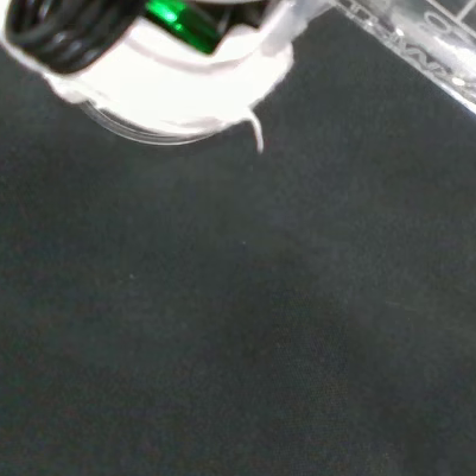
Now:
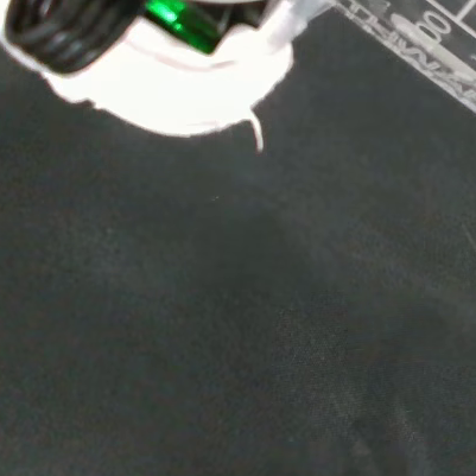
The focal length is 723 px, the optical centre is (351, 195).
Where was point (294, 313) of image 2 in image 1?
[326, 366]
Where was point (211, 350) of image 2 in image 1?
[236, 405]
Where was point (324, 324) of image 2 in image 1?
[359, 378]
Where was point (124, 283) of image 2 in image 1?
[145, 331]
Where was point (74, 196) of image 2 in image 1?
[98, 242]
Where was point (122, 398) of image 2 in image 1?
[140, 455]
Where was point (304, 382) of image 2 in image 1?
[337, 442]
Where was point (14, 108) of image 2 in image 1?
[43, 156]
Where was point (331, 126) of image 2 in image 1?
[363, 169]
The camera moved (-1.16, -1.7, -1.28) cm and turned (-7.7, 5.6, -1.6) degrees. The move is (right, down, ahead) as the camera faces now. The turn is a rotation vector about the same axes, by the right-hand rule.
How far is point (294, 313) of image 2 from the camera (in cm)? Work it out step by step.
Match in image 1: (326, 366)
Lens distortion: small
Corrected for the turn = (326, 366) rotated by (7.7, -5.6, 1.6) degrees = (253, 265)
Disparity in y = 265 - 313 = -48 px
Pixels from centre = 265 - 195 = 70 px
Depth = (focal length × move down - pixels from centre × move ahead) / disparity = (723 × (-1.7) - 70 × (-1.28)) / (-48) = (-1229.1 - (-89.6)) / (-48) = -1139.5 / (-48) = 23.7 cm
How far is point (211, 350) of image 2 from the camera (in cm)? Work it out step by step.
Match in image 1: (236, 405)
Lens distortion: small
Corrected for the turn = (236, 405) rotated by (7.7, -5.6, 1.6) degrees = (162, 302)
Disparity in x = 162 - 211 = -49 px
Pixels from centre = 162 - 351 = -189 px
Depth = (focal length × move right - pixels from centre × move ahead) / disparity = (723 × (-1.16) - (-189) × (-1.28)) / (-49) = (-838.68 - 241.92) / (-49) = -1080.6 / (-49) = 22.1 cm
